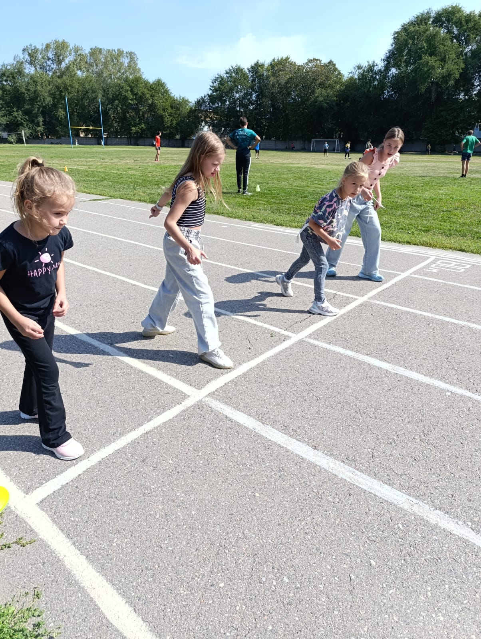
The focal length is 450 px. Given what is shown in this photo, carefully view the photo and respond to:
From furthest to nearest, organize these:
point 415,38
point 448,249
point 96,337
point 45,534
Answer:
point 415,38, point 448,249, point 96,337, point 45,534

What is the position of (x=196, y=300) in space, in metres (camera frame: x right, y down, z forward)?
(-0.39, -0.16, 3.92)

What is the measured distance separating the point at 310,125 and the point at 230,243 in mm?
72602

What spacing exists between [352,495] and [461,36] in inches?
3093

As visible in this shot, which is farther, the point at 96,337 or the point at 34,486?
the point at 96,337

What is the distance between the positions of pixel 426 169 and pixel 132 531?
94.8 ft

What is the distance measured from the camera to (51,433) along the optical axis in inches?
113

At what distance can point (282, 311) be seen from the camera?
5.56 metres

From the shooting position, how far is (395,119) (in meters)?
66.0

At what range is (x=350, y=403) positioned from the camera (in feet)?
11.9

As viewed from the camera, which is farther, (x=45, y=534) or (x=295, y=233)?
(x=295, y=233)

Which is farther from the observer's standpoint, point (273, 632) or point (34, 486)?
point (34, 486)

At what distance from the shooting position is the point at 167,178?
19703 mm

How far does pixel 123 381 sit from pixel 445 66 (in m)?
70.6

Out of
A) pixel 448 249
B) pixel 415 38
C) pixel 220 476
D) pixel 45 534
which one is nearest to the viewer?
pixel 45 534

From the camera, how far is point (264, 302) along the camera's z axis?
19.1ft

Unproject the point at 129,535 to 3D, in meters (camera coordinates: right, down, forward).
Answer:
(-0.59, 1.14, 2.38)

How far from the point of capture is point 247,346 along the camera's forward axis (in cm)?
461

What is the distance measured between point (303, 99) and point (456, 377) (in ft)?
265

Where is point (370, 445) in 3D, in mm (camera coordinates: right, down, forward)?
(903, 878, 3123)

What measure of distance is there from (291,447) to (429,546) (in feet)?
3.34

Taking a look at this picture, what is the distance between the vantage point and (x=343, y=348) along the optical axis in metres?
4.57

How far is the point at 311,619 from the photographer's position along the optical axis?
1.98m
